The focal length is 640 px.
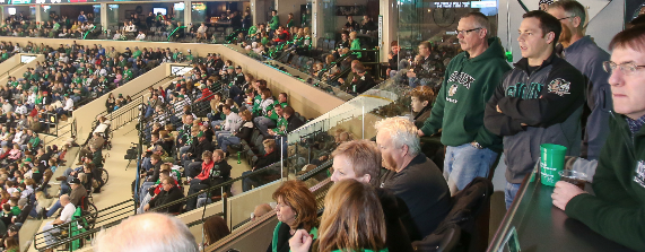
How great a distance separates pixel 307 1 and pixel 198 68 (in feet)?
22.2

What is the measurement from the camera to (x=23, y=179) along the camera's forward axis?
493 inches

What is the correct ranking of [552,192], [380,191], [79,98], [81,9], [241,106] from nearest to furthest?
[552,192], [380,191], [241,106], [79,98], [81,9]

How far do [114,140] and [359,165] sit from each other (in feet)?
45.9

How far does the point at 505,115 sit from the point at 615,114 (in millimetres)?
1353

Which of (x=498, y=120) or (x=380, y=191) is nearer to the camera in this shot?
(x=380, y=191)

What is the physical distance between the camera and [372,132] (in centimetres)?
599

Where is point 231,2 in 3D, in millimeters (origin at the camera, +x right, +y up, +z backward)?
(-4195, 5610, -28885)

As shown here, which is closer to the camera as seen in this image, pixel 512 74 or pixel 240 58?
pixel 512 74

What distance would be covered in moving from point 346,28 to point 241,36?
615 centimetres

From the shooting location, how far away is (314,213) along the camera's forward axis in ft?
8.95

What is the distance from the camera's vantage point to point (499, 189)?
4897 mm

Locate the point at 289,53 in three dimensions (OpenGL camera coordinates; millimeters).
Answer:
(-840, 1807, -15985)

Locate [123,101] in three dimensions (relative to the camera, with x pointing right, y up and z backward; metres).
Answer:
(-5.62, 0.71, -17.58)

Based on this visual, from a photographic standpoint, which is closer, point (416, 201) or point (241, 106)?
point (416, 201)

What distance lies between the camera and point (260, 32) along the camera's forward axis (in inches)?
820

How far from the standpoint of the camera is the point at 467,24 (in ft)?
12.8

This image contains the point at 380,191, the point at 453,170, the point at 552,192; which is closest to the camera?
the point at 552,192

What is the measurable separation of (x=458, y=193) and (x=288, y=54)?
43.0 ft

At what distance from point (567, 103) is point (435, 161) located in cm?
198

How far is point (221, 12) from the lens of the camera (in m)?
28.4

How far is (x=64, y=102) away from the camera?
18.0m

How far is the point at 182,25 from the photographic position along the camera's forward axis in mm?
25322
